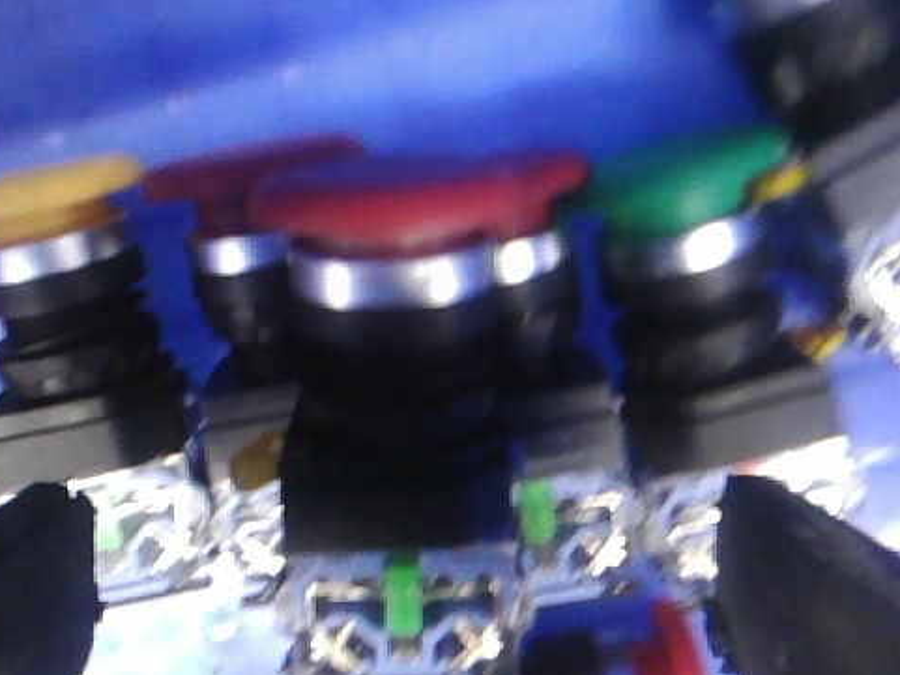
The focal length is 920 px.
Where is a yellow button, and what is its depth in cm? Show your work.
Pixel: (45, 202)
Opposite edges: (22, 172), (36, 240)
Size in the image = sqrt((36 - 22)^2 + (240 - 172)^2) = 69 px
Physical size: about 1.1 cm
Depth = focal length * physical size / size in the image = 920 * 1.1 / 69 = 14.7 cm
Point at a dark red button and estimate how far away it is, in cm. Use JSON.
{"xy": [358, 204], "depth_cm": 11.5}
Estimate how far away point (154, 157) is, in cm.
17.1
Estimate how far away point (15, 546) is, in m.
0.086
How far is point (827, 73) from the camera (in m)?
0.148
